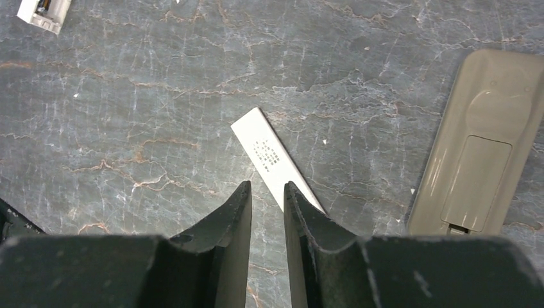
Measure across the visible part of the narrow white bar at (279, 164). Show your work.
Physical size ≈ 2.8 cm
Edge pixels: (261, 176), (290, 158)
Size in pixels = sqrt((290 - 261)^2 + (176 - 158)^2) = 34 px
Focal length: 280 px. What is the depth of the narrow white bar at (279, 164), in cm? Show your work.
Depth = focal length * physical size / size in pixels = 280 * 2.8 / 34 = 23.1 cm
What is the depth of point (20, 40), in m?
0.319
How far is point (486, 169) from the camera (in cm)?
16.4
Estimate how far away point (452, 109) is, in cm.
17.5
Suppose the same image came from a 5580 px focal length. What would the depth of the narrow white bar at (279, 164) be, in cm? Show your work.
Depth = focal length * physical size / size in pixels = 5580 * 2.8 / 34 = 459.5 cm
